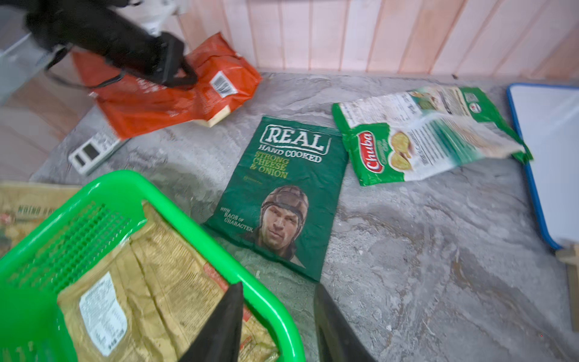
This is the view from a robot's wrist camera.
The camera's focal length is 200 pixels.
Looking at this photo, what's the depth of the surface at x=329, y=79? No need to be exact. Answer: About 48 centimetres from the camera.
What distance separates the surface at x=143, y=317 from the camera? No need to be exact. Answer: The camera is 27 centimetres from the surface at x=143, y=317.
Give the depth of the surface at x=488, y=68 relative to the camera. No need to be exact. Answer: I'd estimate 42 centimetres.
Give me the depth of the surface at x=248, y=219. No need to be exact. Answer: Around 32 centimetres.
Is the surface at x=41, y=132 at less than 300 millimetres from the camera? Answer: No
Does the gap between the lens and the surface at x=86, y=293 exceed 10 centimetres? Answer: Yes
